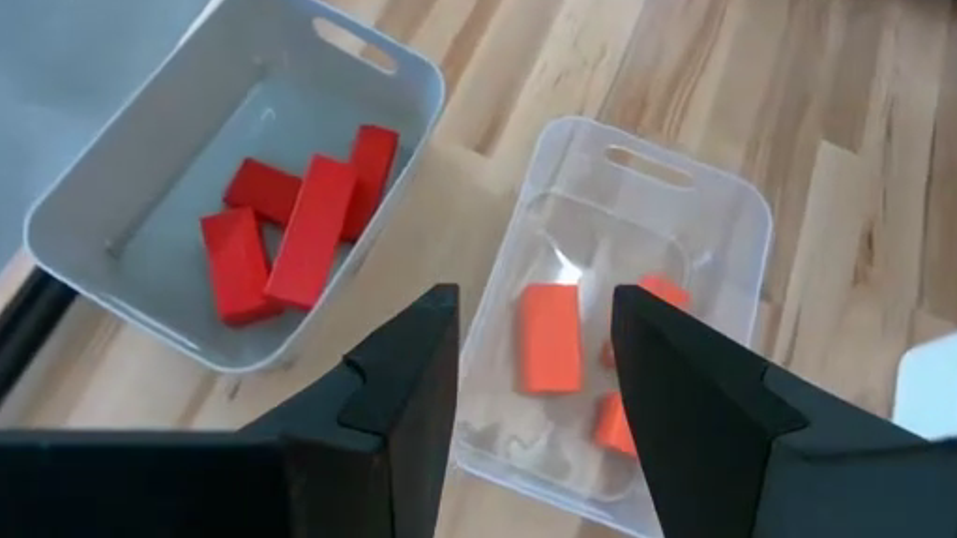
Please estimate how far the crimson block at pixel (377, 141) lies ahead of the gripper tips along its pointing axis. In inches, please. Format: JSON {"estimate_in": 11.0}
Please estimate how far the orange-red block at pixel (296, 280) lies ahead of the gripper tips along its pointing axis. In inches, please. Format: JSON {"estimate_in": 7.9}
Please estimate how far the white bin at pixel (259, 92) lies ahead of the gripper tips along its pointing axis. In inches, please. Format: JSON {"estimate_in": 12.1}
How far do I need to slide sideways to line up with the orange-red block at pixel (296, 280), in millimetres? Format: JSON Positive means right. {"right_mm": -117}
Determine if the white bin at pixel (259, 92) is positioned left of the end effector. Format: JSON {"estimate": true}
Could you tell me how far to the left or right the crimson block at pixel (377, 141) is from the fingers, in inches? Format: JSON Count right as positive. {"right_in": -3.3}
